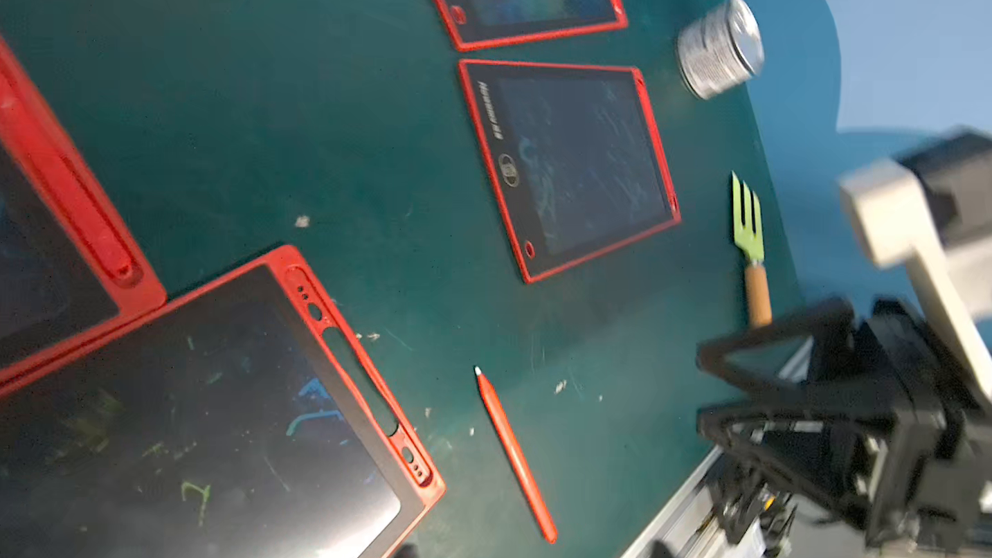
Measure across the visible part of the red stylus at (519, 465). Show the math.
Real size ≈ 11.7 cm
Opposite edges: (476, 367), (554, 543)
Size in pixels = √((554 − 476)² + (543 − 367)²) = 193 px
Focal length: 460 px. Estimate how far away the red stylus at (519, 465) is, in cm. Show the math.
Distance from the camera = focal length × real size / size in pixels = 460 × 11.7 / 193 = 27.9 cm
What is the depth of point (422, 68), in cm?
27.7
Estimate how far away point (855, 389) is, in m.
0.20
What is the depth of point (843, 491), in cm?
20.3
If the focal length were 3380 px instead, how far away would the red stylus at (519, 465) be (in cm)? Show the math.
Distance from the camera = focal length × real size / size in pixels = 3380 × 11.7 / 193 = 204.9 cm
